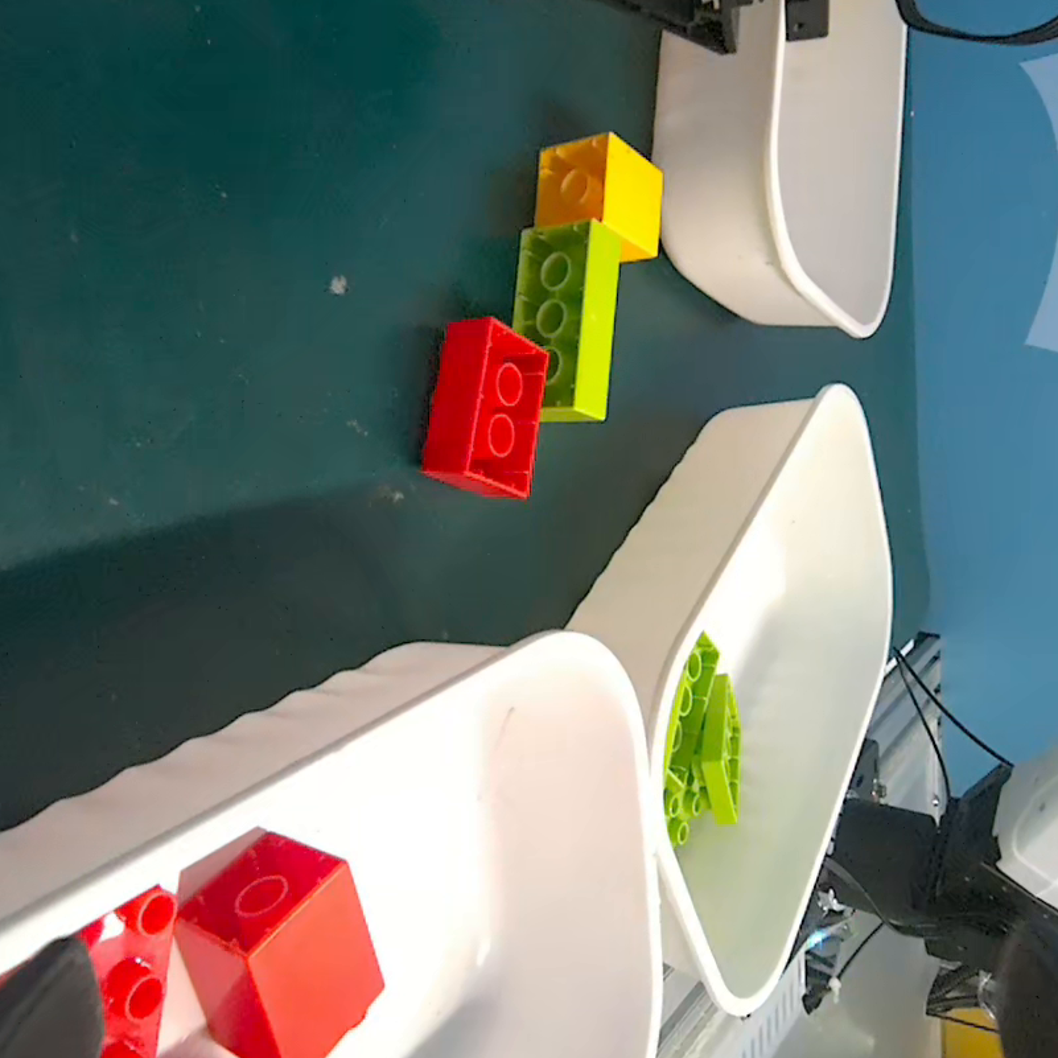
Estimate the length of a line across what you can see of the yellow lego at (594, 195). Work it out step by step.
Actual size: about 4.5 cm
Endpoints: (539, 191), (661, 200)
Apparent size = sqrt((661 - 539)^2 + (200 - 191)^2) = 122 px
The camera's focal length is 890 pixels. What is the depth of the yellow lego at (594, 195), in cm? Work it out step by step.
Distance from the camera = focal length * actual size / apparent size = 890 * 4.5 / 122 = 32.8 cm
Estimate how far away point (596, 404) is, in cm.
30.7
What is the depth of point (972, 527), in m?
0.784
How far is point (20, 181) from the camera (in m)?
0.188
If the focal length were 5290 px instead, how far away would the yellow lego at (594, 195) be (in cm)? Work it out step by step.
Distance from the camera = focal length * actual size / apparent size = 5290 * 4.5 / 122 = 195.1 cm
